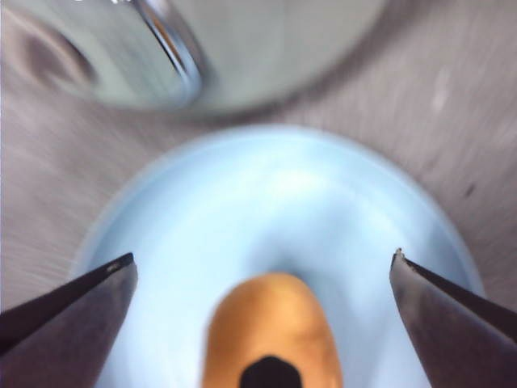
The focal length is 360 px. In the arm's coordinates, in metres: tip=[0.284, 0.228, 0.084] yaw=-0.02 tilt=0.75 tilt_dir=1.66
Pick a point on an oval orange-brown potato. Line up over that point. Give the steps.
Oval orange-brown potato: pixel (270, 315)
Where the gripper would land: (269, 272)
Error right in the image ≈ 0.001 m
Error up in the image ≈ -0.017 m
Image right, in the arm's axes = (cos(yaw), sin(yaw)) = (cos(-0.02), sin(-0.02)) = (1.000, -0.020)
Image up, in the arm's axes = (-sin(yaw), cos(yaw)) = (0.020, 1.000)
Move = error right · image right + error up · image up = 0.001 · (1.000, -0.020) + (-0.017) · (0.020, 1.000) = (0.001, -0.017) m
New position = tip + move = (0.284, 0.228) + (0.001, -0.017) = (0.285, 0.211) m
Length of the move = √(0.001² + (-0.017)²) = 0.017 m
Lined up already (within 0.02 m)? 0.017 < 0.02, so yes
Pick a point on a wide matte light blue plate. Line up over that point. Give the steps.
Wide matte light blue plate: pixel (250, 201)
Where the gripper would land: (269, 272)
Error right in the image ≈ -0.014 m
Error up in the image ≈ 0.047 m
Image right, in the arm's axes = (cos(yaw), sin(yaw)) = (cos(-0.02), sin(-0.02)) = (1.000, -0.020)
Image up, in the arm's axes = (-sin(yaw), cos(yaw)) = (0.020, 1.000)
Move = error right · image right + error up · image up = -0.014 · (1.000, -0.020) + 0.047 · (0.020, 1.000) = (-0.013, 0.047) m
New position = tip + move = (0.284, 0.228) + (-0.013, 0.047) = (0.271, 0.275) m
Length of the move = √((-0.013)² + 0.047²) = 0.049 m
Lined up already (within 0.02 m)? 0.049 ≥ 0.02, so no
